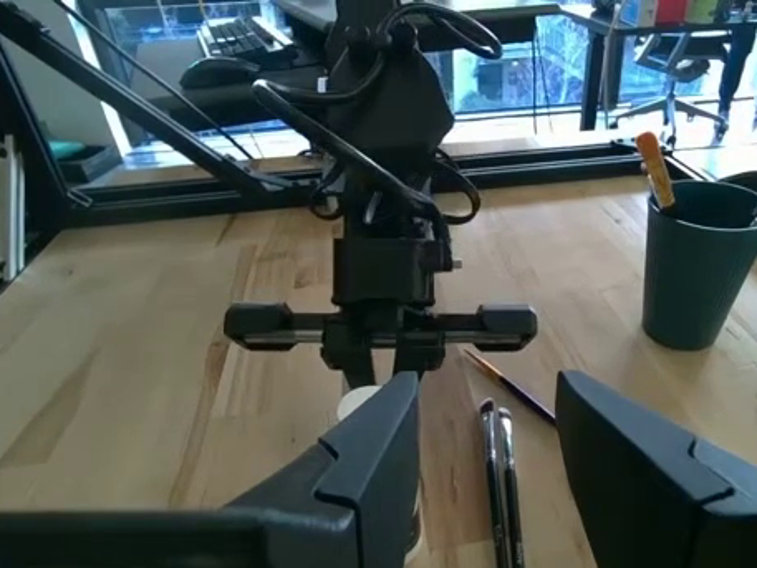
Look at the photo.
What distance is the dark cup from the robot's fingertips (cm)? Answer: 28.0
